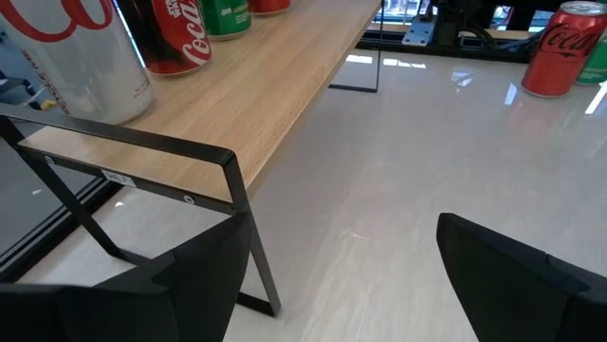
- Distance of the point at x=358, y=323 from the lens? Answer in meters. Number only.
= 0.257
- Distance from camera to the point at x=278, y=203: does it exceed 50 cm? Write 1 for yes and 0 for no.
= 0
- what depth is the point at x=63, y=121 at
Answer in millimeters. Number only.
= 183
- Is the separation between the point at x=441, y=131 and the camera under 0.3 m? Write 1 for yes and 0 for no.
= 0
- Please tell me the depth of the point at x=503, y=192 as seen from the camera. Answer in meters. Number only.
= 0.345
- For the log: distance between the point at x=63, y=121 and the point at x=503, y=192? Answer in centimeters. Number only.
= 40.7
